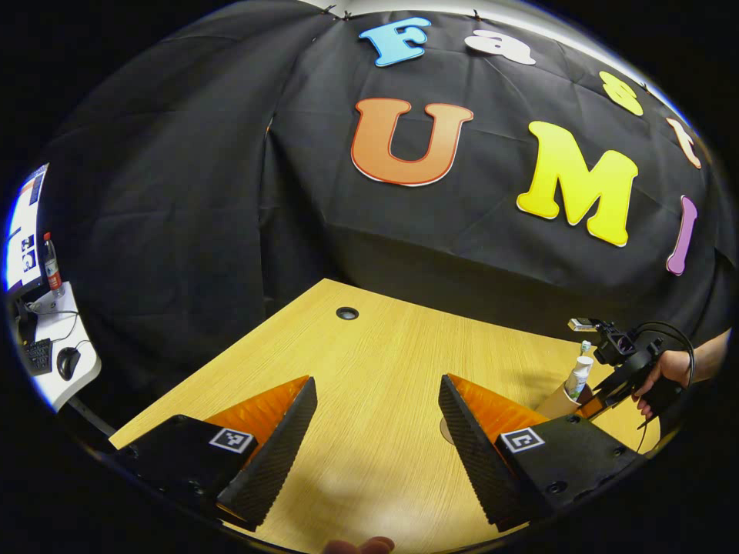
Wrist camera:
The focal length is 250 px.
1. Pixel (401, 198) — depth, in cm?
~57 cm.
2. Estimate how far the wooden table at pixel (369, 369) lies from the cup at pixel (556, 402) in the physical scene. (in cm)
~34 cm.
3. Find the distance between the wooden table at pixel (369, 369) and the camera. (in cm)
~41 cm.
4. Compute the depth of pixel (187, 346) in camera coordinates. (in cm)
~60 cm.
